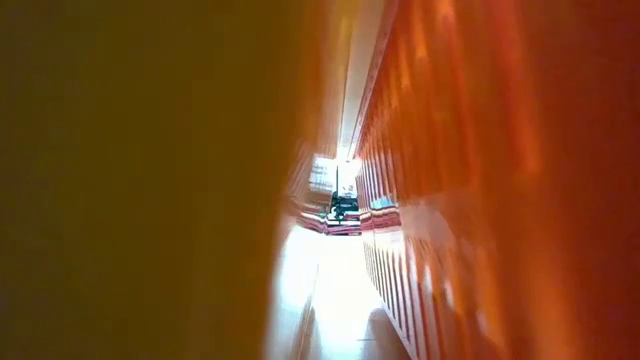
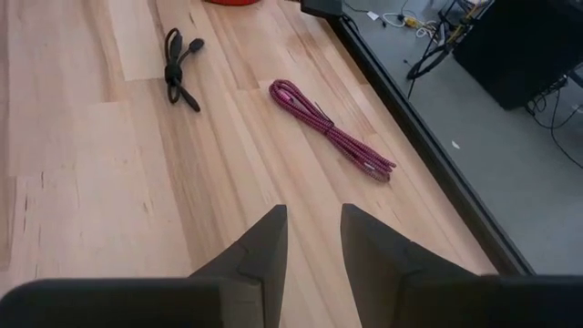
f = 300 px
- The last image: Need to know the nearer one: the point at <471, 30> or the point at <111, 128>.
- the point at <111, 128>
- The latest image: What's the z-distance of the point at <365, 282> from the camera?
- around 8.1 centimeters
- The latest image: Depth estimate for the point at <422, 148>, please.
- around 35.1 centimeters
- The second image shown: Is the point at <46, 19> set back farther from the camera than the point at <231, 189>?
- yes
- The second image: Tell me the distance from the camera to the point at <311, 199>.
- around 28.5 centimeters
